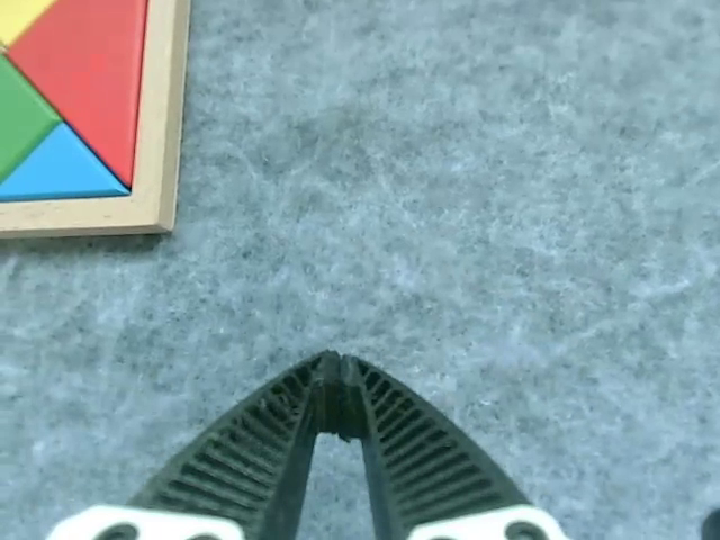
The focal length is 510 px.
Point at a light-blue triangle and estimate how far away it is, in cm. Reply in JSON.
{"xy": [61, 169], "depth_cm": 15.2}
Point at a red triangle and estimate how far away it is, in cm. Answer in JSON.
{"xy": [81, 51], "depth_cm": 15.9}
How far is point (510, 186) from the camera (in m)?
0.140
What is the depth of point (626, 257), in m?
0.132
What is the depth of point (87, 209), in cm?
15.0
